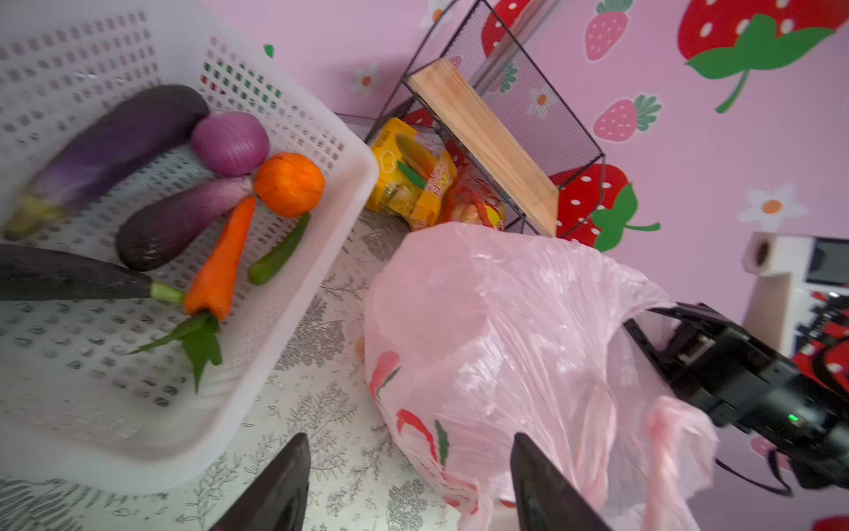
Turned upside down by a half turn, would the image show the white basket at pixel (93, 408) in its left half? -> no
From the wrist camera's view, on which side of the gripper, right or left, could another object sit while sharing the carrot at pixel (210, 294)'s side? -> left
